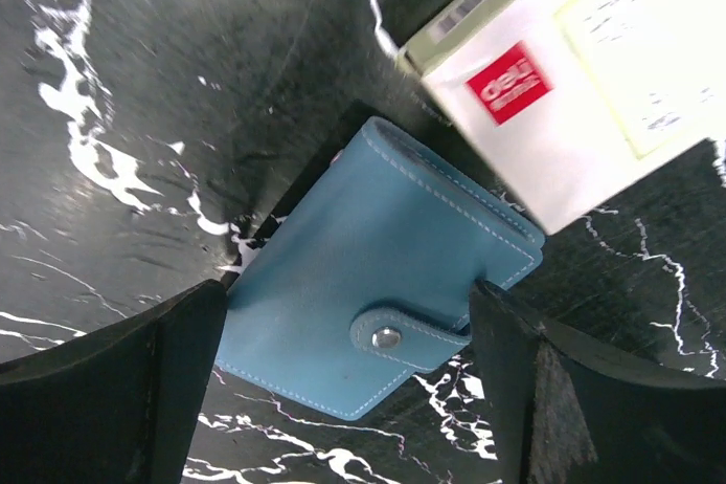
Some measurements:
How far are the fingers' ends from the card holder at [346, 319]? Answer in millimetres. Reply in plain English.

Straight-line range from the fingertips to the card holder at [346, 319]: 9 mm.

